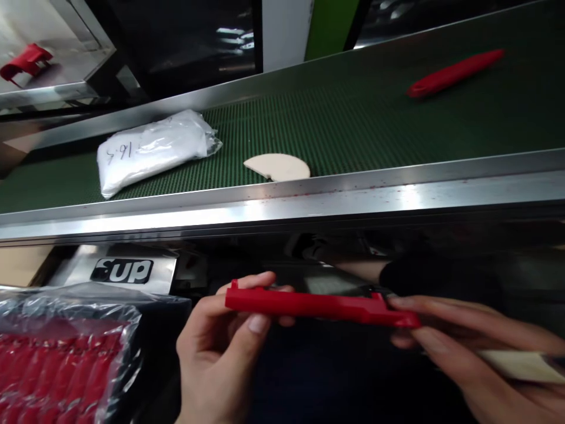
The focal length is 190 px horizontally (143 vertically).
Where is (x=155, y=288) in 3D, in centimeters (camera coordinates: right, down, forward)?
(-32.1, 26.1, 42.1)

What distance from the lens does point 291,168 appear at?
0.247 metres

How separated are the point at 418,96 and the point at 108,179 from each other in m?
0.475

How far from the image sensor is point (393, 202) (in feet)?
0.735

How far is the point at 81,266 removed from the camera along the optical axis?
42.1cm

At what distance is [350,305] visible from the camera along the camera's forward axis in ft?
0.441

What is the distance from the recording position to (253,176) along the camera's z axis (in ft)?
0.864

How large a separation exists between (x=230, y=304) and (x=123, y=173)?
30.9cm

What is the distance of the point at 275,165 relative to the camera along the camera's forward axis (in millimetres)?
252

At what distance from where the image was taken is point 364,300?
0.450 ft

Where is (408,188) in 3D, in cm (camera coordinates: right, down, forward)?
(12.8, -3.2, 22.8)

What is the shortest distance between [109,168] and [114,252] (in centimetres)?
35.9

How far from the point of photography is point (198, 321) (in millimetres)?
126

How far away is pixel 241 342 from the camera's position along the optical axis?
0.124m

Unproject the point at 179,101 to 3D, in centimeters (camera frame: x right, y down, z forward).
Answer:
(-20.5, -29.7, 34.4)
